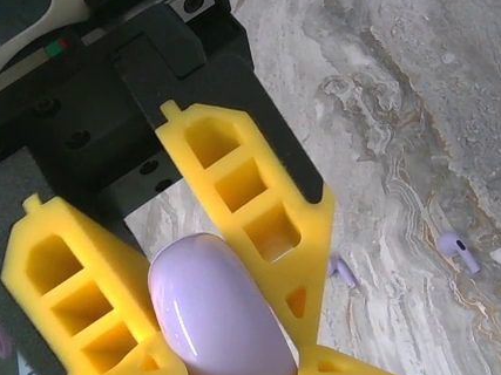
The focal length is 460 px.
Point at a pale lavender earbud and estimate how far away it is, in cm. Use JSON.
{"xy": [449, 244], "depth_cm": 31.3}
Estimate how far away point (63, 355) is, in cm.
9.8
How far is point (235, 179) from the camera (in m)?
0.102
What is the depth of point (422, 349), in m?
0.300
